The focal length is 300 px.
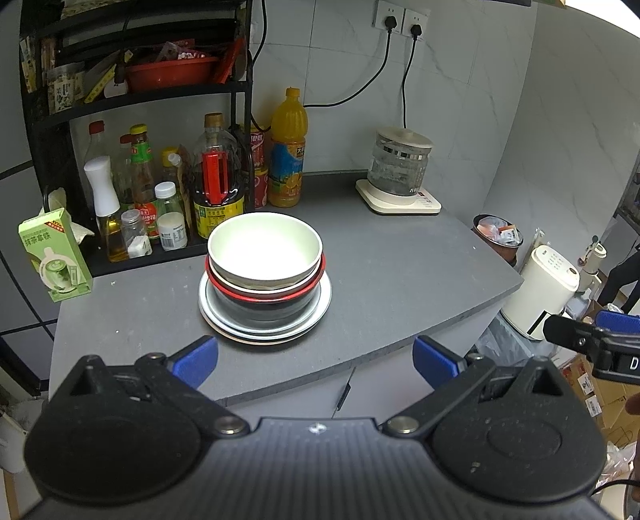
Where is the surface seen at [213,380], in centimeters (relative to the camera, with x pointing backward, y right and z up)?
(-35.9, -13.7, -15.4)

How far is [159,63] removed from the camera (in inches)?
13.04

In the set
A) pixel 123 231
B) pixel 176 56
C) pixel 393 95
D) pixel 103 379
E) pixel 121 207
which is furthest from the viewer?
pixel 393 95

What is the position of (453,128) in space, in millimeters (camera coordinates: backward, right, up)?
(-865, 469, 466)

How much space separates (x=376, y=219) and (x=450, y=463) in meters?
0.70

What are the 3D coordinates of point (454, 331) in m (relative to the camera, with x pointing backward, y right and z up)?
(-0.560, 0.285, -0.137)

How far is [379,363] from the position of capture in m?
0.49

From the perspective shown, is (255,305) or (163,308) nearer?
(255,305)

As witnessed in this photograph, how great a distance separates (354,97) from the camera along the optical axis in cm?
67.4

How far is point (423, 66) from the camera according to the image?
67.0cm

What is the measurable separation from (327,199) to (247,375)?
1.706ft

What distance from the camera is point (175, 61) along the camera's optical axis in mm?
340

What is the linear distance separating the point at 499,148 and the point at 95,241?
56.16 inches

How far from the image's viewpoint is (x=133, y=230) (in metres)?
0.45

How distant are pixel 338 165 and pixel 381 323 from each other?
49.6 cm

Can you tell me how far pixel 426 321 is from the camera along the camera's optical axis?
1.571 feet

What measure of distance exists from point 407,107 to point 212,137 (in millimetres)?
585

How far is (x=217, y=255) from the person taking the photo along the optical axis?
0.38 m

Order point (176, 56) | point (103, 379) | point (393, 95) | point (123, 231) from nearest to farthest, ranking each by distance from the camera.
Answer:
1. point (103, 379)
2. point (176, 56)
3. point (123, 231)
4. point (393, 95)

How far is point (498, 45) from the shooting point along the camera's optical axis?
68.3cm

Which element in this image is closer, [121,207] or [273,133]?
[121,207]

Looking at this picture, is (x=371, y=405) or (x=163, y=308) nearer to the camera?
(x=163, y=308)

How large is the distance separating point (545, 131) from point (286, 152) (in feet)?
3.42
